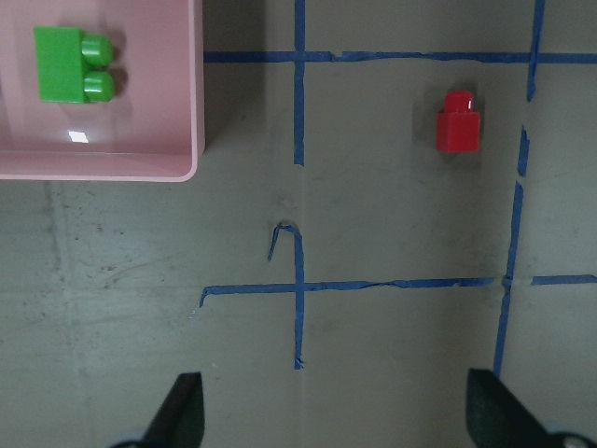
Horizontal alignment with the red block @ (459, 123) requires moving which way, left or right?
Answer:
The answer is right.
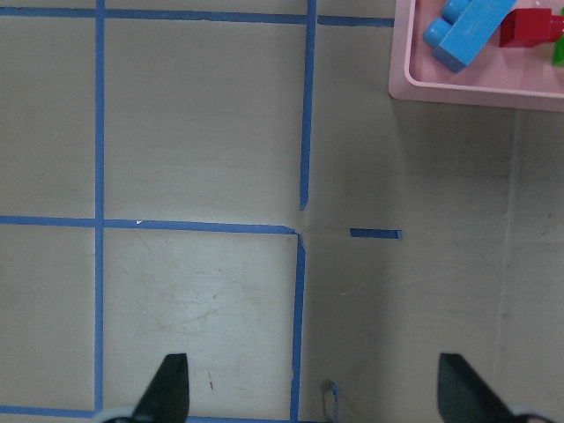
Horizontal alignment with the red block @ (527, 26) requires moving which way, left or right?
Answer:
The answer is right.
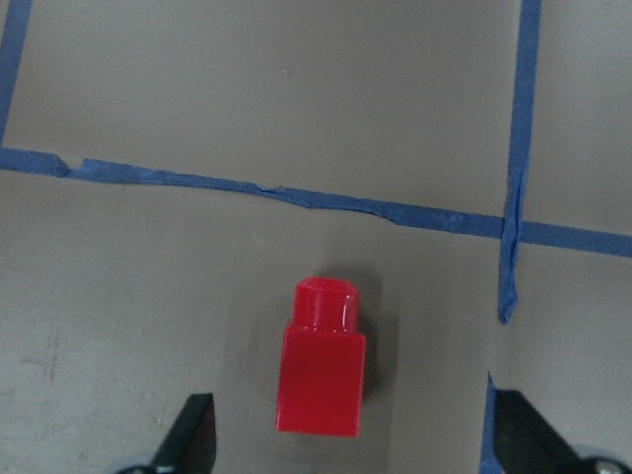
Horizontal alignment with the red block @ (319, 400) requires moving which way, left or right?
Answer:
The answer is left.
